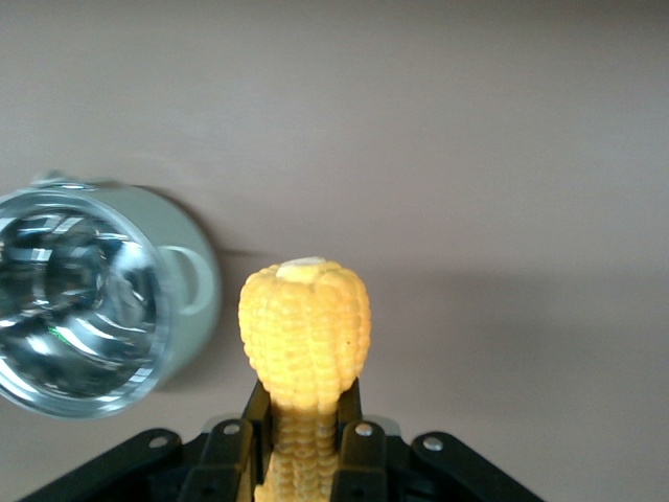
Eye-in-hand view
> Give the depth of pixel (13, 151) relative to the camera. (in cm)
52.1 cm
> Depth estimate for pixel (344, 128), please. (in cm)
47.6 cm
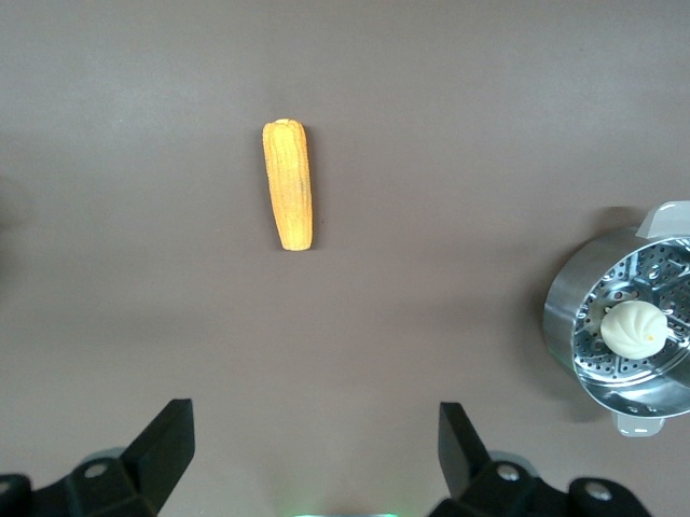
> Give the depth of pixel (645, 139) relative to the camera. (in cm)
51.8 cm
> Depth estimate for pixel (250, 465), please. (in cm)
62.9 cm
